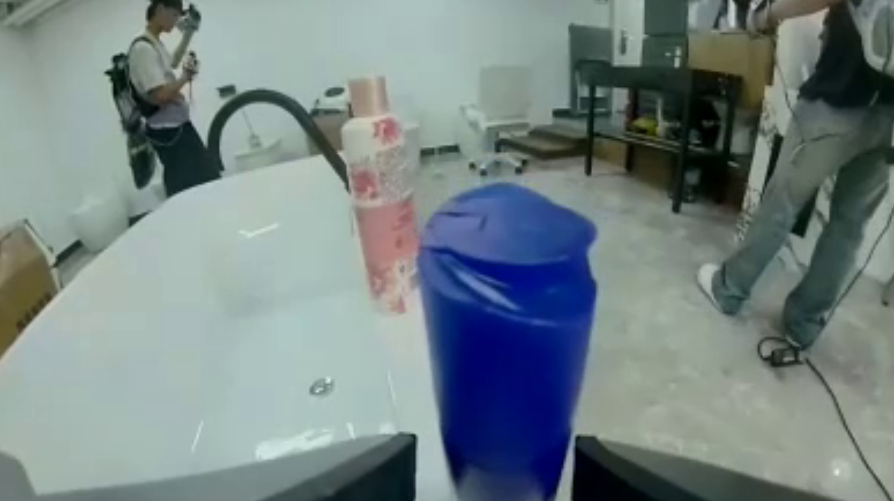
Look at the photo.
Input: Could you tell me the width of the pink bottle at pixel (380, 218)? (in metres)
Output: Around 0.053 m across.
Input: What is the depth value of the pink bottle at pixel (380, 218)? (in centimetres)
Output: 29.3 cm or so.
